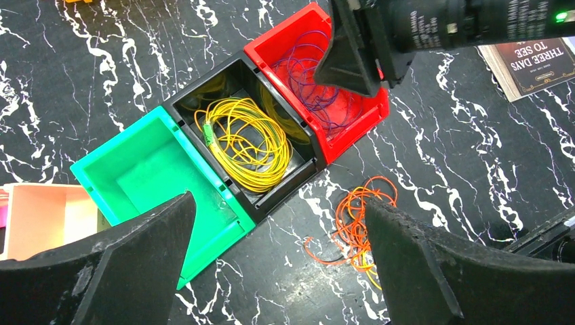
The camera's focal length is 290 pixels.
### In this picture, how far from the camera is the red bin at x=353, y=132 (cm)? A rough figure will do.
39 centimetres

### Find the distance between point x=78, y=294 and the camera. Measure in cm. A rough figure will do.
7 centimetres

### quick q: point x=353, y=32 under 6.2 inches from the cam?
No

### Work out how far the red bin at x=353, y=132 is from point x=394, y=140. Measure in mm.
88 millimetres

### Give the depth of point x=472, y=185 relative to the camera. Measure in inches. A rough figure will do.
17 inches

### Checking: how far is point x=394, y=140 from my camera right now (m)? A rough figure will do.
0.44 metres

